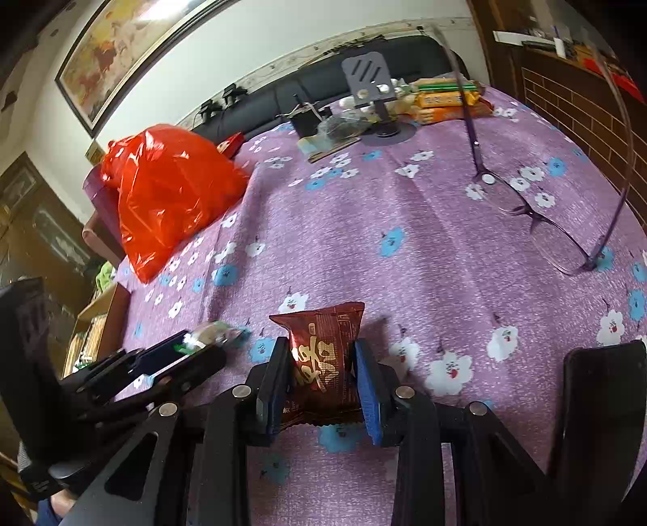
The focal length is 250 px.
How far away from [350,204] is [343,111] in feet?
0.65

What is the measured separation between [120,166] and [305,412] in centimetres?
42.4

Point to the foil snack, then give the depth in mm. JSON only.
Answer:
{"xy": [323, 356], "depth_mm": 107}

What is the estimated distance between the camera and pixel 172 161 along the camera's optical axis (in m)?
0.29

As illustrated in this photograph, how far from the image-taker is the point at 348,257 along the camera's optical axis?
0.629ft

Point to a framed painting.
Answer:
(134, 53)

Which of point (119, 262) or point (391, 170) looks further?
point (119, 262)

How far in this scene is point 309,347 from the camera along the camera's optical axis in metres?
0.11

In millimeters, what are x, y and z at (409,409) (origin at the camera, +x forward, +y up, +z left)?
(70, -42, -29)

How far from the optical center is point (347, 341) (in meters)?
0.12

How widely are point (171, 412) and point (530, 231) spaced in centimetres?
23.0

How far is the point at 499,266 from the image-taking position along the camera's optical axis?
0.13 meters

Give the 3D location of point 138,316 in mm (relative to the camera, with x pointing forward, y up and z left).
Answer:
(299, -56, 272)

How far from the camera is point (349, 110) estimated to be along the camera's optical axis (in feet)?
0.99

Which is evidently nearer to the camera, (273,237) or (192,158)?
(273,237)

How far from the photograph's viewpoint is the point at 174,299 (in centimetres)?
27.3

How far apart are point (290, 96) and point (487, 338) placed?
1.45 metres

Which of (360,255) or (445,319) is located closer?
(445,319)

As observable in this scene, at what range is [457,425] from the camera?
2.43 inches
